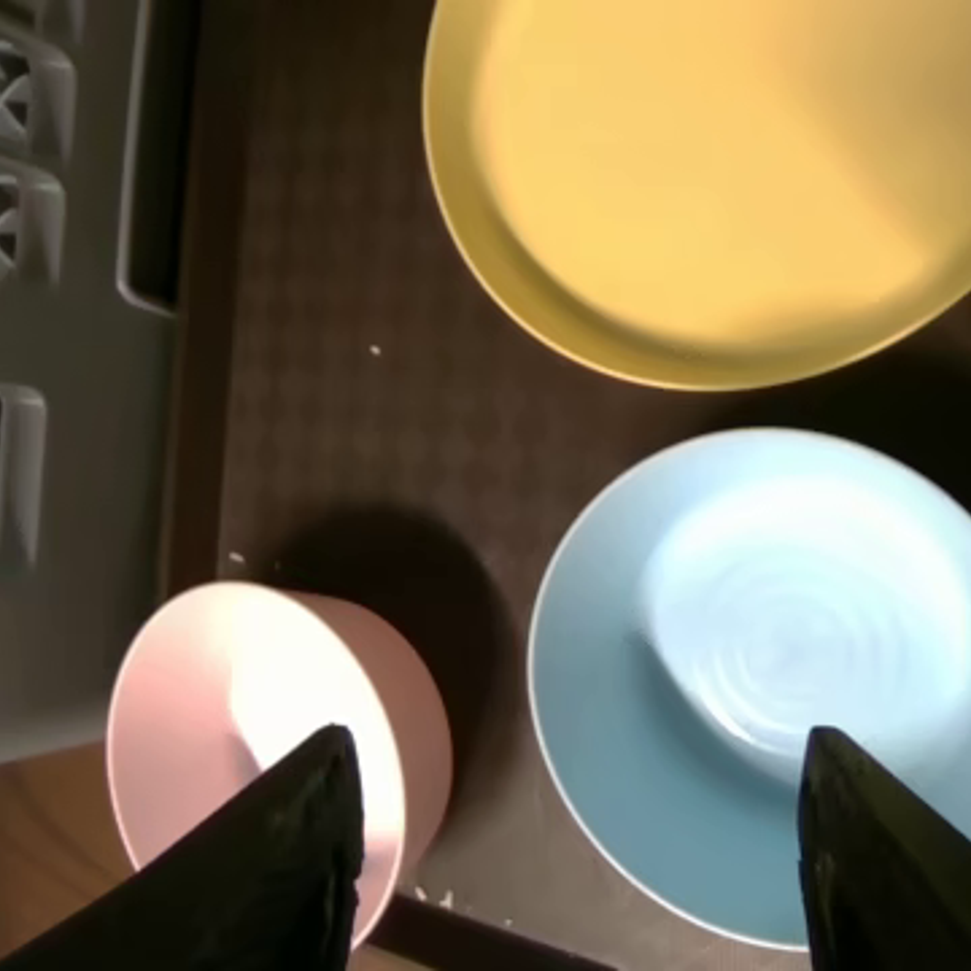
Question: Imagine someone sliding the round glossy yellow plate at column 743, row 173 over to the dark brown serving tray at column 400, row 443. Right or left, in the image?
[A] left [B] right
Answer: A

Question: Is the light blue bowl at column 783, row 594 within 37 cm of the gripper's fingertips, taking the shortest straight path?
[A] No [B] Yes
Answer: B

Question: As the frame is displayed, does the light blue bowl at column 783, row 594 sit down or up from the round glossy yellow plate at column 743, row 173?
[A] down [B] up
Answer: A

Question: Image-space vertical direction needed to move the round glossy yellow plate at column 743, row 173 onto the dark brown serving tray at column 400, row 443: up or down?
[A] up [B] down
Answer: B

